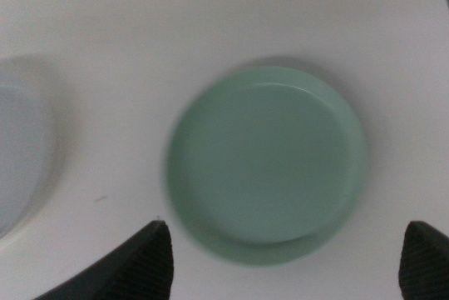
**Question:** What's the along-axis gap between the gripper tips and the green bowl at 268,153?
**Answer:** Approx. 9.5 inches

